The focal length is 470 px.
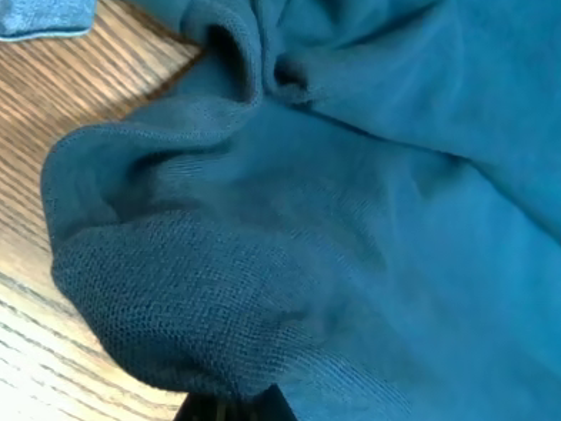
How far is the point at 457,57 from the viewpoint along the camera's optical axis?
0.724 ft

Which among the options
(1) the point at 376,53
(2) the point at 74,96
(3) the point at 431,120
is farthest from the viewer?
(3) the point at 431,120

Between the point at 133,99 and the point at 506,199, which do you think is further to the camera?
the point at 506,199

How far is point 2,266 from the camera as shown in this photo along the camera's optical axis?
0.558ft

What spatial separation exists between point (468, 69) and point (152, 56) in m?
0.145

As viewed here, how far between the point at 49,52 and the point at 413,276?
17.8 centimetres

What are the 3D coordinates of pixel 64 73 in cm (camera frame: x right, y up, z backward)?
(-8.1, 5.2, -16.9)

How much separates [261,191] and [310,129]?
40mm

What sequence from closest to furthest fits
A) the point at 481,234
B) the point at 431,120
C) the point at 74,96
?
the point at 74,96, the point at 431,120, the point at 481,234

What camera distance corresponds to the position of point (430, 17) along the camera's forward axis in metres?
0.206

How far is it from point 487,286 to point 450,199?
5.2 centimetres

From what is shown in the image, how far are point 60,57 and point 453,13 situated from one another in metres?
0.167

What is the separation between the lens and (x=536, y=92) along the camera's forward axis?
0.238m

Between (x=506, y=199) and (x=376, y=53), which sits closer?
(x=376, y=53)

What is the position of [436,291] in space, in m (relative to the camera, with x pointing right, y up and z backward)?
(0.073, -0.039, -0.226)

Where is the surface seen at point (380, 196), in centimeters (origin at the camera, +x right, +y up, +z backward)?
(4.2, 0.6, -20.3)

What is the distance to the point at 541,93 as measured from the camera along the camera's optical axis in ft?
0.782

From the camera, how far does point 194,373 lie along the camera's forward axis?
0.291 ft

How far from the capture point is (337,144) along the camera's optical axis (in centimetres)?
20.5

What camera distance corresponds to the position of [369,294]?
0.193m

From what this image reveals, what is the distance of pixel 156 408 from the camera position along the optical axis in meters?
0.200

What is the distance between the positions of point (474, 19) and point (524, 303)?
14.5 centimetres

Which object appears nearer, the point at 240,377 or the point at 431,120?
the point at 240,377
